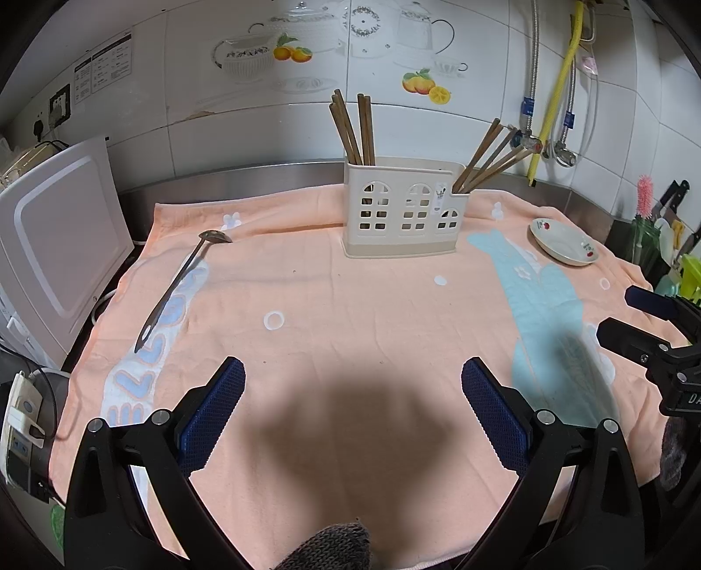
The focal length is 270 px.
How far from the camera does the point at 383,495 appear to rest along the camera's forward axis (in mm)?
161

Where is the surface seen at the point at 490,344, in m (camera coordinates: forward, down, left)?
(0.283, 0.072, -0.161)

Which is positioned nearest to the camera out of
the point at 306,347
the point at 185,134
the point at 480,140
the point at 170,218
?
the point at 306,347

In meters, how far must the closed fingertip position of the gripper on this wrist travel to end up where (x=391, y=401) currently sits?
0.128

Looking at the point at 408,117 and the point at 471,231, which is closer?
the point at 408,117

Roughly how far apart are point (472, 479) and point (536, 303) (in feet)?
0.927

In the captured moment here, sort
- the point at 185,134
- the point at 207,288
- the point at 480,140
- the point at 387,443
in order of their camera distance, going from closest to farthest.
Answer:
the point at 387,443 → the point at 207,288 → the point at 185,134 → the point at 480,140

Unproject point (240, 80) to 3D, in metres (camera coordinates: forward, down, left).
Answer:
(0.327, -0.339, 0.189)

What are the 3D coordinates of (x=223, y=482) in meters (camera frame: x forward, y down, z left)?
(0.155, 0.160, 0.104)

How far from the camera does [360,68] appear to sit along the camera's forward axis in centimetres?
35.1

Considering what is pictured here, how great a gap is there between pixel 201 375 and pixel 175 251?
0.236 m

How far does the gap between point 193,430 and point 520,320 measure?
0.374 m

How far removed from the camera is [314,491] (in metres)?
0.161

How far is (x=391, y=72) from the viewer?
361 millimetres

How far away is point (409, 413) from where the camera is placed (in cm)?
22.0

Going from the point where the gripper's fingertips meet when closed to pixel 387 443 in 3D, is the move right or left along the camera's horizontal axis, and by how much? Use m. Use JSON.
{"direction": "right", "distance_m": 0.029}

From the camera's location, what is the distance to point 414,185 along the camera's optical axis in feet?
1.119

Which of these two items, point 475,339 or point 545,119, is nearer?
point 475,339

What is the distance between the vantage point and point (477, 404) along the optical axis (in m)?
0.088

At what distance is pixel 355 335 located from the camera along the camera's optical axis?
29.0 centimetres

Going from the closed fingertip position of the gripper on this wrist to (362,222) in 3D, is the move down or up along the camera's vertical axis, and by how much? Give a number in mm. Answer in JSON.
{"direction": "up", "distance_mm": 120}

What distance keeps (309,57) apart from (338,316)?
1.360 feet

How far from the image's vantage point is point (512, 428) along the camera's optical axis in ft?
0.204

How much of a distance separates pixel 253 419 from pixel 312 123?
17.50 inches

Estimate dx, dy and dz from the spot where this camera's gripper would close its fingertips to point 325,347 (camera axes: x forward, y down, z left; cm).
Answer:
(14.4, 3.2, 2.8)

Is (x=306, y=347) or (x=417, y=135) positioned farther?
(x=417, y=135)

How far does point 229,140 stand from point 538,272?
0.599m
